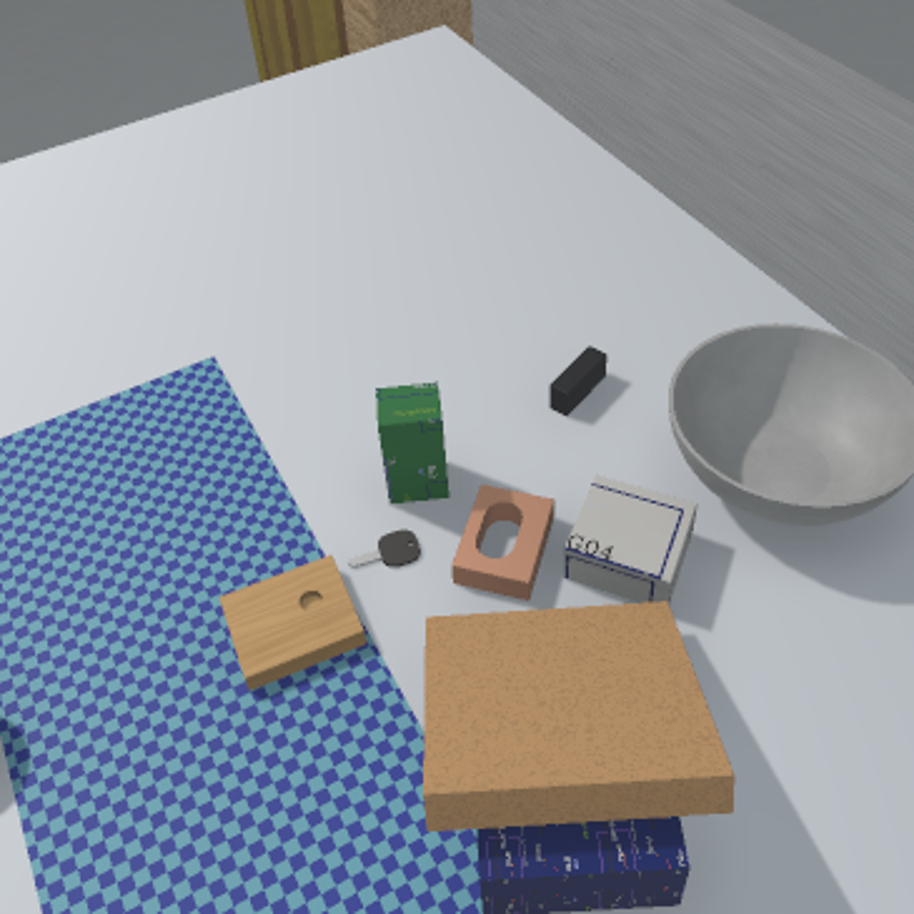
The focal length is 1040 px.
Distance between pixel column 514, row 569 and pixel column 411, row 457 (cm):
9.9 cm
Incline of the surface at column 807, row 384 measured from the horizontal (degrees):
54°
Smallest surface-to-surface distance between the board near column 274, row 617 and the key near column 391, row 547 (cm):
0.8 cm
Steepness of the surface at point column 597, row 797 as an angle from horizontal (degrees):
65°
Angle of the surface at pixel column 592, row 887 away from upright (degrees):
0°
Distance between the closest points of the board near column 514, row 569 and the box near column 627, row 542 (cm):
1.6 cm
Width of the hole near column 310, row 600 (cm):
1.4 cm
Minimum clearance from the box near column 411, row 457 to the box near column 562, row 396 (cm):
8.9 cm
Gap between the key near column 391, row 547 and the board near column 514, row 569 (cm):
2.7 cm
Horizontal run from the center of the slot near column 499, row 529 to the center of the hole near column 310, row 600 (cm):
12.6 cm
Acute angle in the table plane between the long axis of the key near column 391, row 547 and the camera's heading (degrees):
76°
